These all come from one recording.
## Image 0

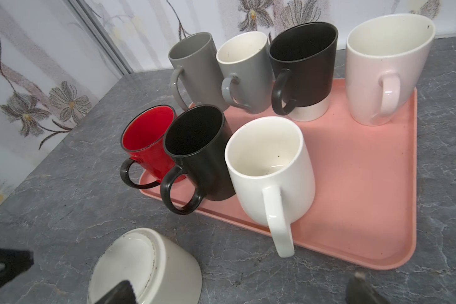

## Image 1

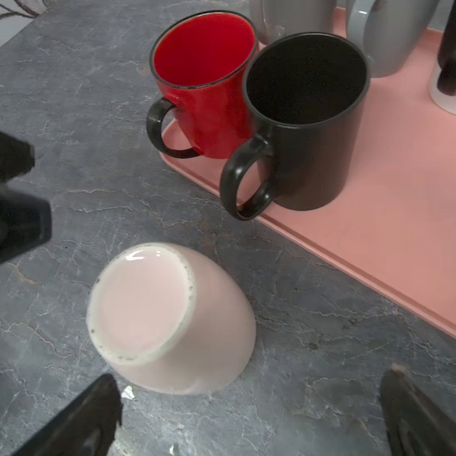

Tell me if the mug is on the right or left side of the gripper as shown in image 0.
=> Right
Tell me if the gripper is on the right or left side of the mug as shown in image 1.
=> Left
